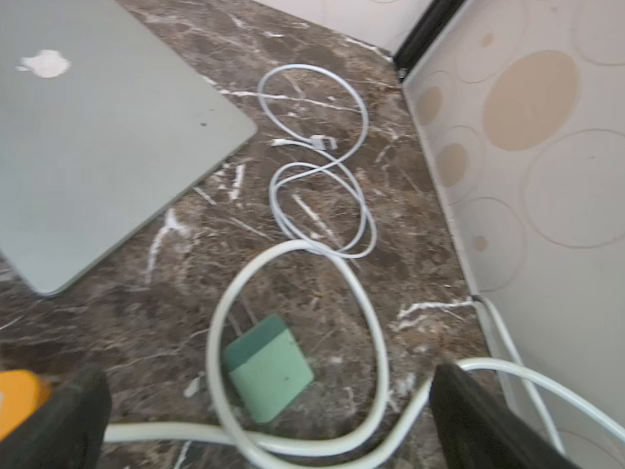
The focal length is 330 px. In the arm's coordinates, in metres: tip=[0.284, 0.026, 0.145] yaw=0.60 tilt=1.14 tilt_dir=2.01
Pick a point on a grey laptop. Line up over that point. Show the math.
Grey laptop: at (64, 141)
Going straight down, the gripper lands at: (195, 425)
Error right in the image ≈ -0.122 m
Error up in the image ≈ 0.158 m
Image right, in the arm's axes = (cos(yaw), sin(yaw)) = (cos(0.60), sin(0.60)) = (0.825, 0.565)
Image up, in the arm's axes = (-sin(yaw), cos(yaw)) = (-0.565, 0.825)
Move = error right × image right + error up × image up = -0.122 × (0.825, 0.565) + 0.158 × (-0.565, 0.825) = (-0.190, 0.061) m
Target = tip + move = (0.284, 0.026) + (-0.190, 0.061) = (0.094, 0.087) m
Length of the move = √((-0.190)² + 0.061²) = 0.200 m
Lined up before moving (within 0.02 m)? 0.200 ≥ 0.02, so no
